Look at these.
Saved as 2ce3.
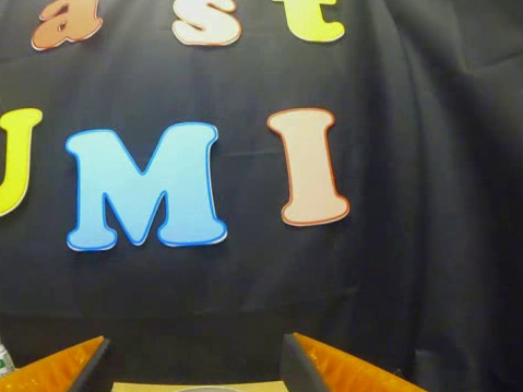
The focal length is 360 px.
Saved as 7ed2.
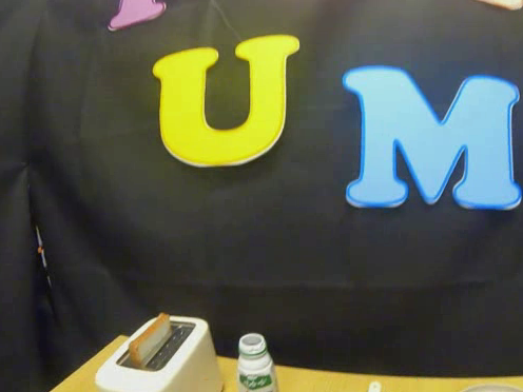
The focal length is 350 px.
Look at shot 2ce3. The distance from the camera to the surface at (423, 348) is 0.757m.
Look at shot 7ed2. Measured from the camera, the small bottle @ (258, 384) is 0.412m away.
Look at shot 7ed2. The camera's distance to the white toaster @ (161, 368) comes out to 0.408m.
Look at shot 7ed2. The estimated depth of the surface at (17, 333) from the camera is 0.751m.
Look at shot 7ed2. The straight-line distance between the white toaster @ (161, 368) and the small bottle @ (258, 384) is 0.140m.
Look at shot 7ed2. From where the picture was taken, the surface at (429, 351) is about 0.594m away.
